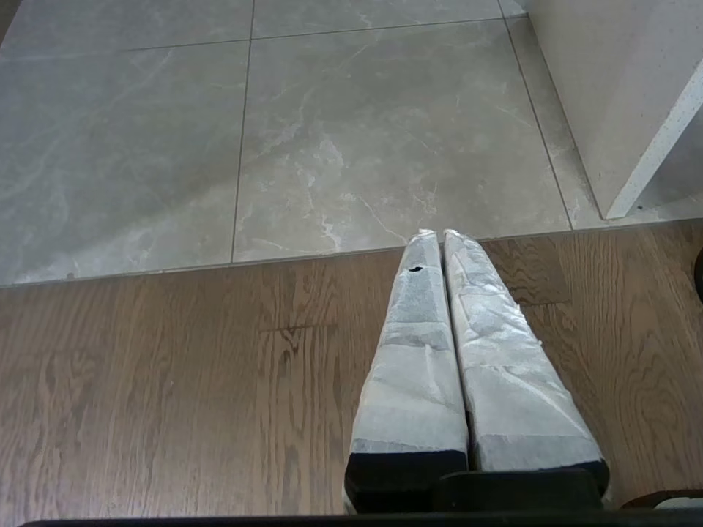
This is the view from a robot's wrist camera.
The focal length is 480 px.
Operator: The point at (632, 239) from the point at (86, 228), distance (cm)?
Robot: around 98.7 cm
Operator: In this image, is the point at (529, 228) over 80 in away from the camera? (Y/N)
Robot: N
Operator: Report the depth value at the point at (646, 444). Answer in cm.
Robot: around 63.9 cm
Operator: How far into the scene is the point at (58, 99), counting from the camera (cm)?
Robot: around 111.4 cm
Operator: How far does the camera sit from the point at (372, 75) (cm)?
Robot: around 106.4 cm
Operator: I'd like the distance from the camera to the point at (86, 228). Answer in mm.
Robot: around 930 mm
